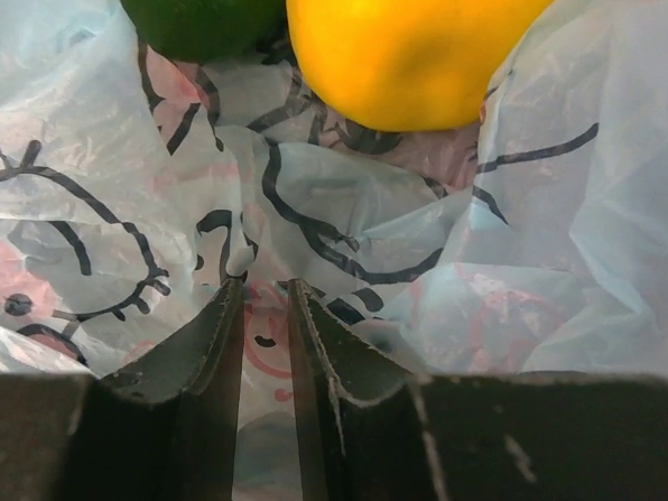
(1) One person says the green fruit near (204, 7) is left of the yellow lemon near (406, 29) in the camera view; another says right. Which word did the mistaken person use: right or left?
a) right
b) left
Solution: a) right
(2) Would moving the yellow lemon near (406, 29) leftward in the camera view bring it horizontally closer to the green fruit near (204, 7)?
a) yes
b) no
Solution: a) yes
